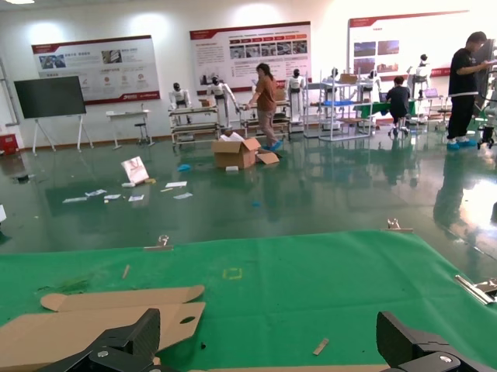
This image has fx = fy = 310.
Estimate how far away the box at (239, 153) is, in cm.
462.7
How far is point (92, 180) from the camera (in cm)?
452.1
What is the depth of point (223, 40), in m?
6.86
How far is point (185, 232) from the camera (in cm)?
271.0
